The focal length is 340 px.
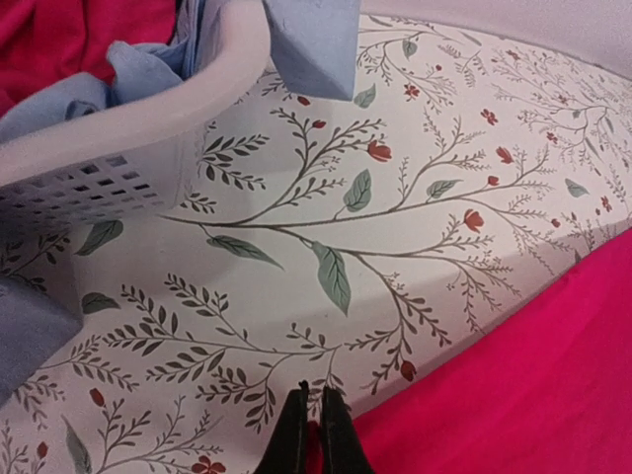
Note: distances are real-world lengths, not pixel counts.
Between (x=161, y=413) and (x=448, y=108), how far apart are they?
10.79 inches

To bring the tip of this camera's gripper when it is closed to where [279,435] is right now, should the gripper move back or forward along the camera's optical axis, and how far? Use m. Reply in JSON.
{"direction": "back", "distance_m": 0.026}

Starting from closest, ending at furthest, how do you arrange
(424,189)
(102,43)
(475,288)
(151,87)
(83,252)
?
(151,87), (102,43), (83,252), (475,288), (424,189)

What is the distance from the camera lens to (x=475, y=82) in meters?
0.26

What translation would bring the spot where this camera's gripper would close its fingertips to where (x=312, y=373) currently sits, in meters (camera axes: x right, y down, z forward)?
(-0.001, 0.014, 0.055)

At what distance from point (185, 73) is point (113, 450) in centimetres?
17.8

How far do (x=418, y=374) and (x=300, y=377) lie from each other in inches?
2.32

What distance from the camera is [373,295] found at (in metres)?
0.17

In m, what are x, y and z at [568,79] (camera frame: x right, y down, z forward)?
(0.320, -0.192, 0.308)

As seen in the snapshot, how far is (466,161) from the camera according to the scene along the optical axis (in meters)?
0.21

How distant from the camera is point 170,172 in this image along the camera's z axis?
12.0 centimetres

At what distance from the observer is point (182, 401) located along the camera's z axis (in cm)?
13.5

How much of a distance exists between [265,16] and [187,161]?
6.2 cm

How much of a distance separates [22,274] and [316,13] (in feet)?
0.69

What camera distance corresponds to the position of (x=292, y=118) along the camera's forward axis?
210 mm

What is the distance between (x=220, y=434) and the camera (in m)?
0.13

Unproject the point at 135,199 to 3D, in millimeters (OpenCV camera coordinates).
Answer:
(-78, -14, 135)

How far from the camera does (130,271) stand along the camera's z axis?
6.17 inches

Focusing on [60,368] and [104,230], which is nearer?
[60,368]

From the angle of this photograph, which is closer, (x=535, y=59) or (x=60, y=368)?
(x=60, y=368)

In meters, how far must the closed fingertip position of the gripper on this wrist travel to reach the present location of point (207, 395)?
0.07

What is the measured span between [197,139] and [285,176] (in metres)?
0.08

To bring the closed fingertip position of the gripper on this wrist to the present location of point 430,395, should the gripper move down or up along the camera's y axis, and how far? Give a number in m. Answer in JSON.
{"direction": "down", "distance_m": 0.026}

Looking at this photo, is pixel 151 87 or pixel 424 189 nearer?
pixel 151 87

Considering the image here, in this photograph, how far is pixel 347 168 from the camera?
19.8cm

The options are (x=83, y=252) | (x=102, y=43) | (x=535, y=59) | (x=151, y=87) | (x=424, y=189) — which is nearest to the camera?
(x=151, y=87)

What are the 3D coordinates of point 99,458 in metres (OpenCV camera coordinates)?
(-0.104, 0.110, 0.115)
